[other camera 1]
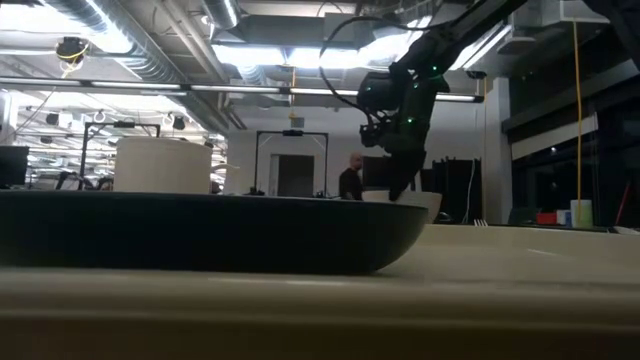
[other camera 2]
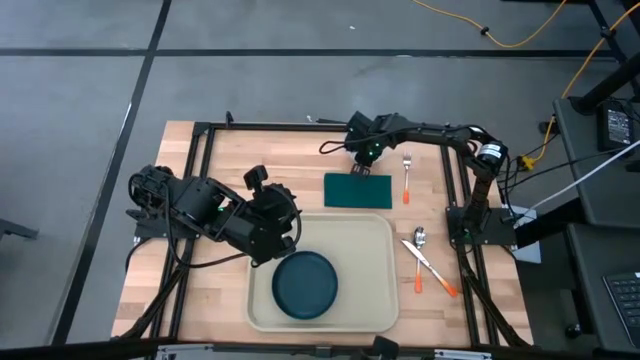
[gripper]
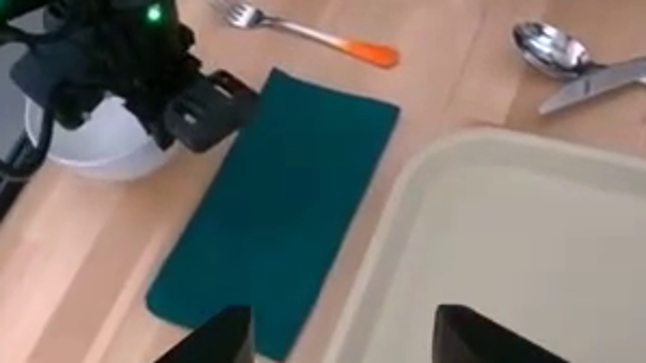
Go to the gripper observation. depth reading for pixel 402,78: 0.602 m.
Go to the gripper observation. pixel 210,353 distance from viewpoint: 0.084 m.
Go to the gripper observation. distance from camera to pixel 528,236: 0.505 m.
